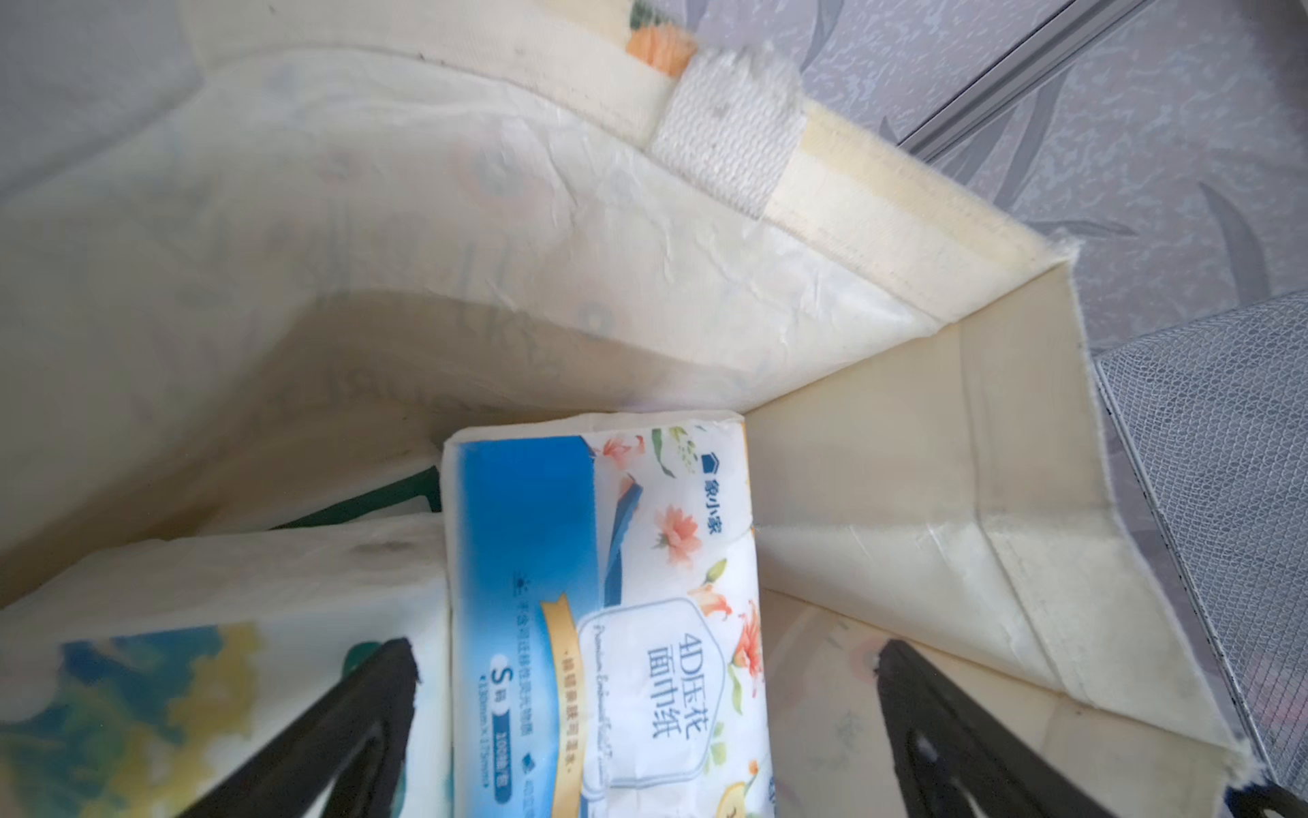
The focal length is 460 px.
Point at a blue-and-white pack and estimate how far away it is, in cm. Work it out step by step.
Position in the image: (610, 705)
Endpoints: (453, 626), (758, 612)
Apparent span = sqrt((758 - 453)**2 + (626 - 612)**2) = 305 px
True span ~ 8.7 cm
Depth = focal length * true span / apparent span = 460 * 8.7 / 305 = 13.1 cm
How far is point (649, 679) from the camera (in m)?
0.125
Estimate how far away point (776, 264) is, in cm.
14.5
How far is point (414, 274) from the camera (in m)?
0.164
